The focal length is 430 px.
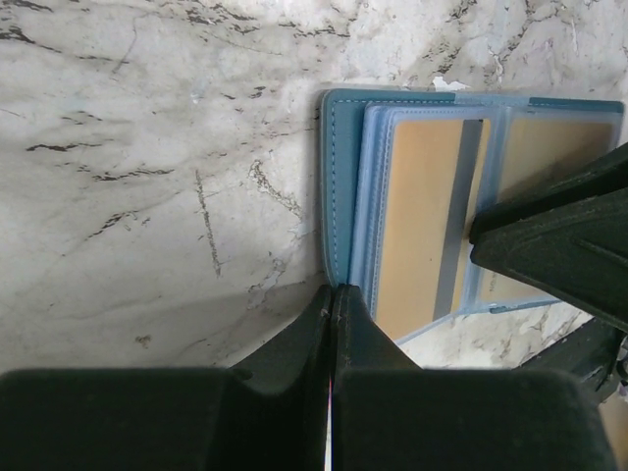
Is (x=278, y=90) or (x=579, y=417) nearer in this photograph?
(x=579, y=417)

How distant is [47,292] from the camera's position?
108 mm

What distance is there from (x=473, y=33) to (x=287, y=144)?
86 mm

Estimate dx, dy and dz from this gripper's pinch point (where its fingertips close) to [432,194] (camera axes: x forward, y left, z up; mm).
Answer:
(8, -36, 36)

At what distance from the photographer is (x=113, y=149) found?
105mm

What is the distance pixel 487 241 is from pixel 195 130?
110mm

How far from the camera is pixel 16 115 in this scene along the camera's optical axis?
0.09 metres

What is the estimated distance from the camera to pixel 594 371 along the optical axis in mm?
354

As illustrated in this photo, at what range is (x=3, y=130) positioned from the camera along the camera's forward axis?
0.307 feet

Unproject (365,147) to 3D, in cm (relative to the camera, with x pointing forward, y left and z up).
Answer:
(13.5, -1.7, 2.8)

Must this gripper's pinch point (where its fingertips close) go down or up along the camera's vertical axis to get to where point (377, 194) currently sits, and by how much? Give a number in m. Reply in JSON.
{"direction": "up", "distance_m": 0.034}

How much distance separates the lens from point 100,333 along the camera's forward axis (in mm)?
118

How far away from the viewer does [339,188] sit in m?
0.14

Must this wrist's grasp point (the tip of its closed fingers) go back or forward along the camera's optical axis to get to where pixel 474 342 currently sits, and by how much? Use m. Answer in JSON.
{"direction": "forward", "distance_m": 0.078}

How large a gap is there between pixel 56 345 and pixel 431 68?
0.463 ft

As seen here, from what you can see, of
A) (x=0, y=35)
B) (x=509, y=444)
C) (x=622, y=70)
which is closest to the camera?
(x=509, y=444)

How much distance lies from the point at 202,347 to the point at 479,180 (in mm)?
122

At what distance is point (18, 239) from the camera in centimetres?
10.1

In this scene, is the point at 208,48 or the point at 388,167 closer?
the point at 208,48

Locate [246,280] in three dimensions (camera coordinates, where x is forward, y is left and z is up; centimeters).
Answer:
(13.6, 2.1, -1.4)

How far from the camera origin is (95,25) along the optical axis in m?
0.10

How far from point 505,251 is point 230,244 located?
0.10 meters

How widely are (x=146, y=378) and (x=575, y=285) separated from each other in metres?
0.16

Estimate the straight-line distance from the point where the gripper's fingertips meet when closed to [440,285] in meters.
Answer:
0.05

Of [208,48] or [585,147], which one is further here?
[585,147]

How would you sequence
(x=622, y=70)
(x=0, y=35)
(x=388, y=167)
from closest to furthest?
(x=0, y=35) < (x=388, y=167) < (x=622, y=70)

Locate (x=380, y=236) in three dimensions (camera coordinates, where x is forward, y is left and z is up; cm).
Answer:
(14.9, -2.4, -0.1)
